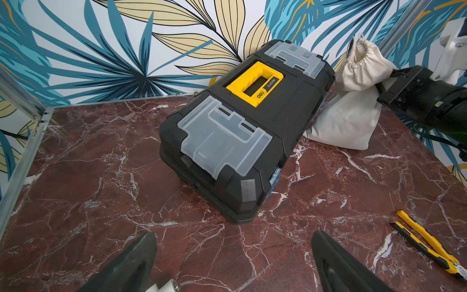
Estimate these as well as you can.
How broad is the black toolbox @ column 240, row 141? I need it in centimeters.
~18.1 centimeters
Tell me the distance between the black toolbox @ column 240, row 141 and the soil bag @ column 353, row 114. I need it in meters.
~0.317 meters
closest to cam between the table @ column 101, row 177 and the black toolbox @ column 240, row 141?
the black toolbox
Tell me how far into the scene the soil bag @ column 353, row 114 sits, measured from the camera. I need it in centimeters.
~38.7 centimeters
